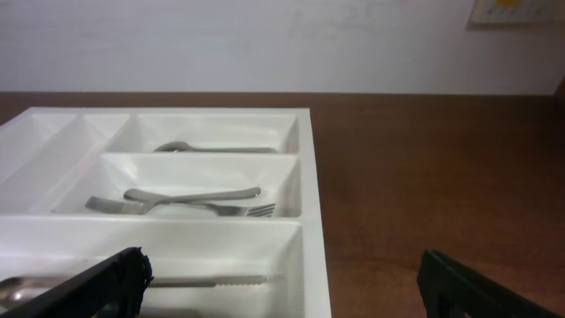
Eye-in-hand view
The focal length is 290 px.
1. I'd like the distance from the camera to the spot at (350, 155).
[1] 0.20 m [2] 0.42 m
2
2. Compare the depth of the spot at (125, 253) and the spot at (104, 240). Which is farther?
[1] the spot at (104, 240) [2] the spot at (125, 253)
1
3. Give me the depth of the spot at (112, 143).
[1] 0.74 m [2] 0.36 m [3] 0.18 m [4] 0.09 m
2
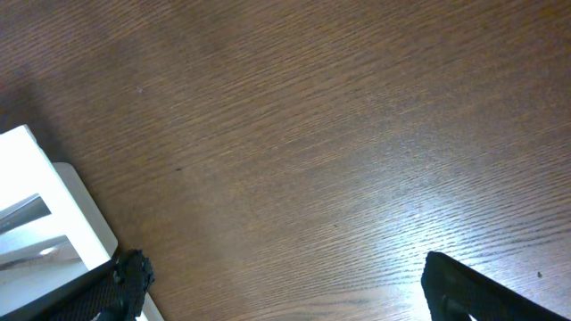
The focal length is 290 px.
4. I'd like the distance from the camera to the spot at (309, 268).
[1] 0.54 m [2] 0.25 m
2
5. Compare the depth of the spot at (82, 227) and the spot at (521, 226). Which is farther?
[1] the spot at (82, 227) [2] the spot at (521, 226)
2
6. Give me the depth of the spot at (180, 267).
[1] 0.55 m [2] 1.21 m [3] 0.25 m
3
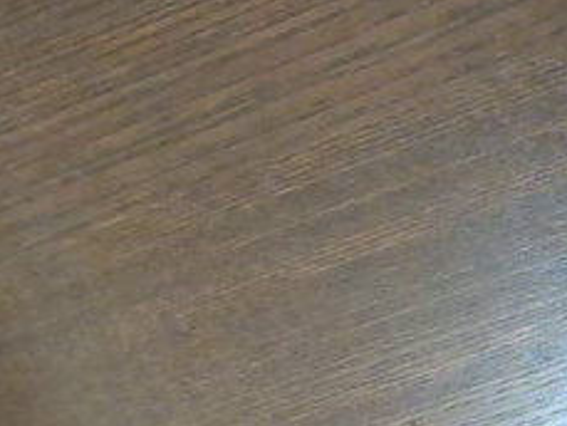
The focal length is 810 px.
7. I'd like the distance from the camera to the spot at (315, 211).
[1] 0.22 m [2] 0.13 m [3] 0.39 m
1
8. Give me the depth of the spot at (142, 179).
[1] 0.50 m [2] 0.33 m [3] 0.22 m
3
